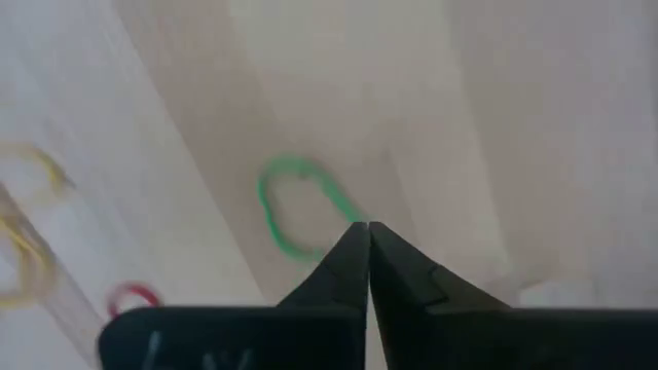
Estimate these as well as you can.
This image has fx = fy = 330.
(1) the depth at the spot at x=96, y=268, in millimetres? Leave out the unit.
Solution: 183
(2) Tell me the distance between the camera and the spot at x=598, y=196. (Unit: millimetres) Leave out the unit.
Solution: 188
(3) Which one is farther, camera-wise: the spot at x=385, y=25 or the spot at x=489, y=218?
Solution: spot at x=489, y=218
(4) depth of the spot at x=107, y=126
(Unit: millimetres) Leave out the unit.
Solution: 163
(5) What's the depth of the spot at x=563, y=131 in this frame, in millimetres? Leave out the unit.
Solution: 176
